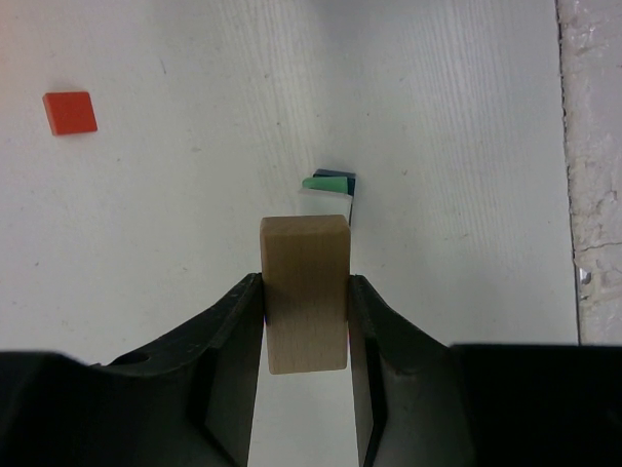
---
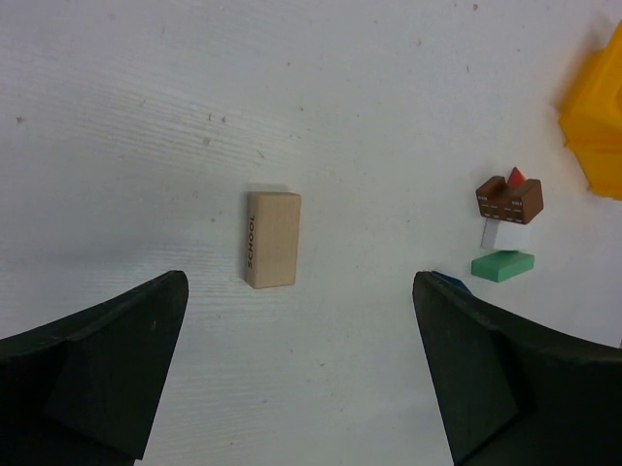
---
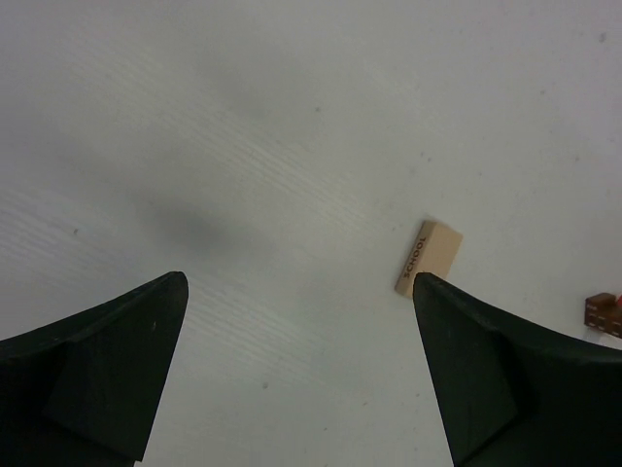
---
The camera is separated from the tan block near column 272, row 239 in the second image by 23.4 cm.
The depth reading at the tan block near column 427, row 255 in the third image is 27.9 cm.
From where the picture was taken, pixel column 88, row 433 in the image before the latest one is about 8.7 cm away.
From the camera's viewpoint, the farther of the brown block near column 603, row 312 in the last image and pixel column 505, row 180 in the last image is the brown block near column 603, row 312 in the last image.
